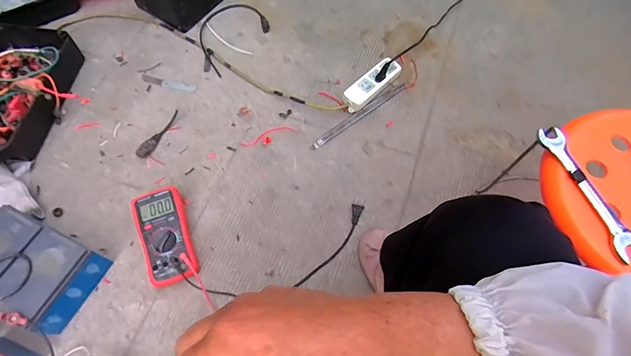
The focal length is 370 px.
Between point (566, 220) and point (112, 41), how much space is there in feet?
3.55

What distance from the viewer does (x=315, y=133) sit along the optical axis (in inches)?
34.11

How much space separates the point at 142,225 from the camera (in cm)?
72.8

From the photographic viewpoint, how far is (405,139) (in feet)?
2.83

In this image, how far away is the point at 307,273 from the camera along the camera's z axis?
29.07 inches

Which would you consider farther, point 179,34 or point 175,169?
point 179,34

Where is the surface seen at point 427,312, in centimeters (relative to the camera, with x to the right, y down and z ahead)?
(6.2, 7.5, 20.8)

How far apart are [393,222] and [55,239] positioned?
2.078 ft

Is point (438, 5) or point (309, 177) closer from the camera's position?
point (309, 177)

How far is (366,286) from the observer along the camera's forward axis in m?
0.71

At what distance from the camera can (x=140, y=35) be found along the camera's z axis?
1.00 m

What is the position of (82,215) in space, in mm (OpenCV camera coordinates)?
(-488, 78, 783)

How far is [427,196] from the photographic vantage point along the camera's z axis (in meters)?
0.80

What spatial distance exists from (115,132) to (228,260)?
41.7cm

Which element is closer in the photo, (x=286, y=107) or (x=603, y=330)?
(x=603, y=330)

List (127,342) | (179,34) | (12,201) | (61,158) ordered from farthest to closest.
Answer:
1. (179,34)
2. (61,158)
3. (12,201)
4. (127,342)

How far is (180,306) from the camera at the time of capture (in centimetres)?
70.9

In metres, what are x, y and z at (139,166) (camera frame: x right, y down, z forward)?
(-0.391, -0.025, 0.833)

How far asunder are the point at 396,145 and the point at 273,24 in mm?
473

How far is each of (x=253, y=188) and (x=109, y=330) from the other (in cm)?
37.7

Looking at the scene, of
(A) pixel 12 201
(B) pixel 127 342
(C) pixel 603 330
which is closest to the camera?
(C) pixel 603 330

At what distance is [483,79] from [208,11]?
758 millimetres

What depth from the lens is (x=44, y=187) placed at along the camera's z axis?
2.651 feet
